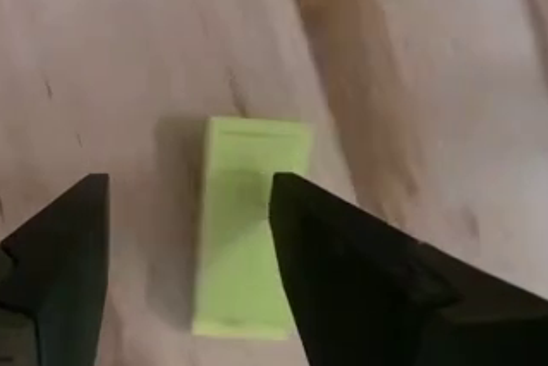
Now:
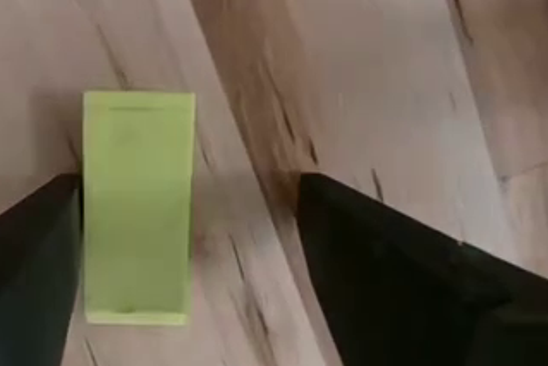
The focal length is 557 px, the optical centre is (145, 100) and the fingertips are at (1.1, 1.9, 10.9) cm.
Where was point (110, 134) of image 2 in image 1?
[235, 155]
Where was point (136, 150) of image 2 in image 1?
[253, 173]
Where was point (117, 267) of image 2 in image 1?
[228, 281]
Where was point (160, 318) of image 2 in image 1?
[263, 332]
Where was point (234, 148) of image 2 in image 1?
[340, 176]
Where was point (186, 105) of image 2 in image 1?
[300, 134]
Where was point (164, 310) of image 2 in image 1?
[266, 324]
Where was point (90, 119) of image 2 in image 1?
[213, 142]
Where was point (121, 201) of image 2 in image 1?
[234, 221]
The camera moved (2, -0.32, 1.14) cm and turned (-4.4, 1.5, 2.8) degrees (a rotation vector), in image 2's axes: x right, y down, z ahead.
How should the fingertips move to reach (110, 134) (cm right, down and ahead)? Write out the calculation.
In image 1: (235, 155)
Lens distortion: small
Corrected for the turn = (235, 155) rotated by (4.4, -1.5, -2.8) degrees = (221, 108)
Shift in x = 221 - 110 = 111 px
Pixels from centre = 221 - 145 = 76 px
Depth = (focal length · move right - pixels from centre · move ahead) / shift = (557 · 2 - 76 · 1.14) / 111 = (1114 - 86.64) / 111 = 1027.36 / 111 = 9.3 cm
Right of the camera = (x - centre x) · depth / focal length = (110 - 145) · 9.3 / 557 = -0.6 cm
Down from the camera = (y - centre y) · depth / focal length = (134 - 100) · 9.3 / 557 = 0.6 cm
From the fingertips = (right, down, depth) - fingertips = (-0.6, 0.6, 9.3) - (1.1, 1.9, 10.9) = (-1.7, -1.3, -1.6) cm
Would the fingertips close on that exact spot? no
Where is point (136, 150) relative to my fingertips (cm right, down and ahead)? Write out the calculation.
In image 1: (253, 173)
Lens distortion: small
Corrected for the turn = (253, 173) rotated by (4.4, -1.5, -2.8) degrees = (240, 125)
Shift in x = 240 - 136 = 104 px
Pixels from centre = 240 - 145 = 95 px
Depth = (focal length · move right - pixels from centre · move ahead) / shift = (557 · 2 - 95 · 1.14) / 104 = (1114 - 108.3) / 104 = 1005.7 / 104 = 9.7 cm
Right of the camera = (x - centre x) · depth / focal length = (136 - 145) · 9.7 / 557 = -0.2 cm
Down from the camera = (y - centre y) · depth / focal length = (150 - 100) · 9.7 / 557 = 0.9 cm
From the fingertips = (right, down, depth) - fingertips = (-0.2, 0.9, 9.7) - (1.1, 1.9, 10.9) = (-1.3, -1.0, -1.2) cm
Would the fingertips close on that exact spot? maybe
